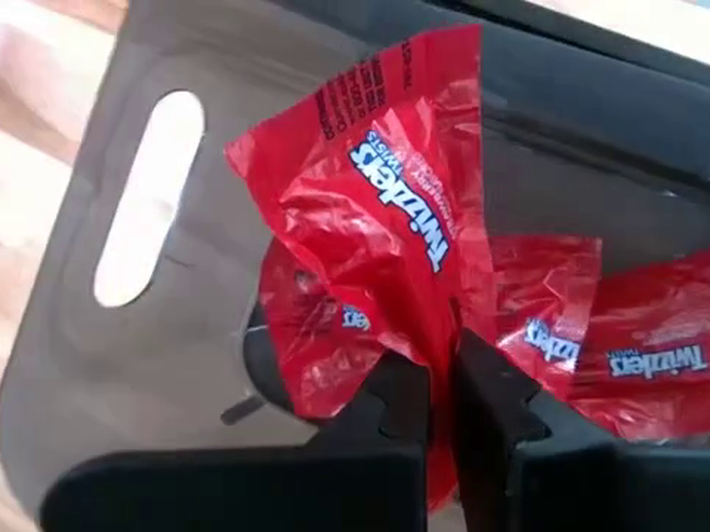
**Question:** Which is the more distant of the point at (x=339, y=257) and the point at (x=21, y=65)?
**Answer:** the point at (x=21, y=65)

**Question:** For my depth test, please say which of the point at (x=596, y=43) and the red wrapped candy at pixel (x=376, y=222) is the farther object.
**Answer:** the point at (x=596, y=43)

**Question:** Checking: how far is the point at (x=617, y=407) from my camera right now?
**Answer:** 12.2 centimeters

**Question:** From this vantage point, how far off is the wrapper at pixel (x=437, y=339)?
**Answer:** 8.9 centimeters

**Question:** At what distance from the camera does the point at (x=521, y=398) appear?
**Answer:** 6.9 centimeters

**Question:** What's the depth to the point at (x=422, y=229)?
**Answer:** 8.9 centimeters

